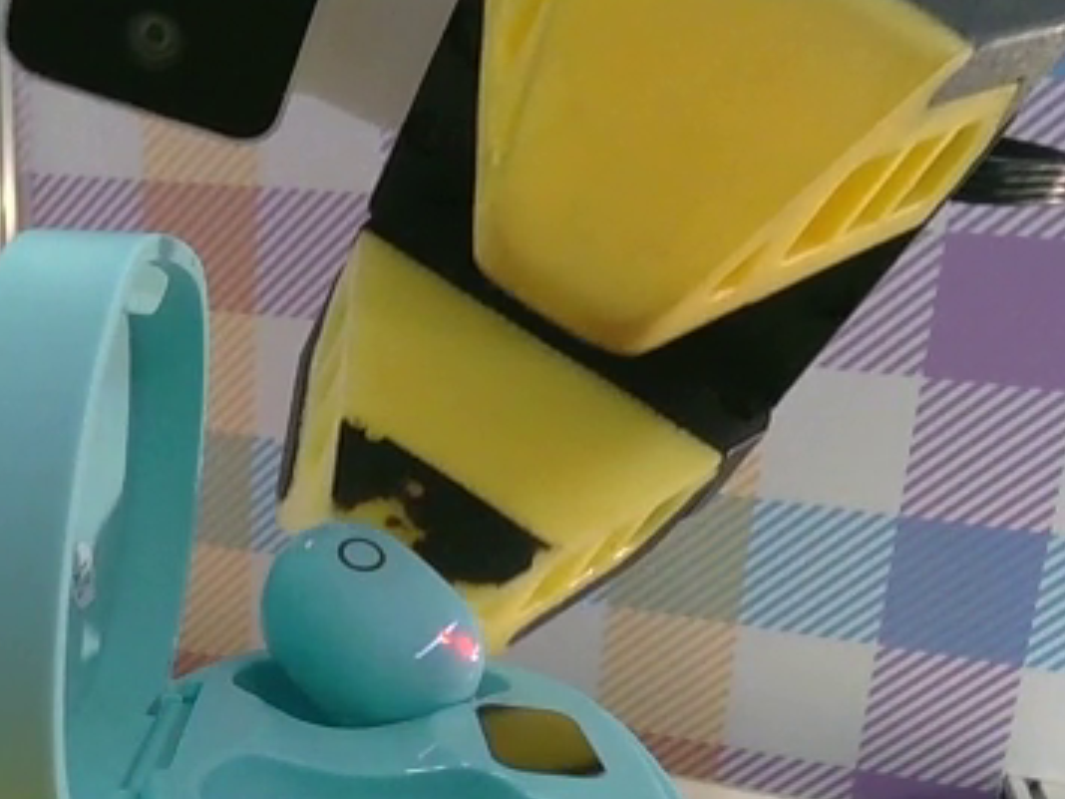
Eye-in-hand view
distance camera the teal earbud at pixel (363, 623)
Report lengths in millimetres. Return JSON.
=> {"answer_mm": 93}
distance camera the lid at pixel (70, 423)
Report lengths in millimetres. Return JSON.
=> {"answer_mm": 65}
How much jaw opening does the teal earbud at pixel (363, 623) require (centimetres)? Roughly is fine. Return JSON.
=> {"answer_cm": 2}
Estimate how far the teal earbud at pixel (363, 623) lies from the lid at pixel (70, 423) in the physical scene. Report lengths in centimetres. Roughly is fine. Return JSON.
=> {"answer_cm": 3}
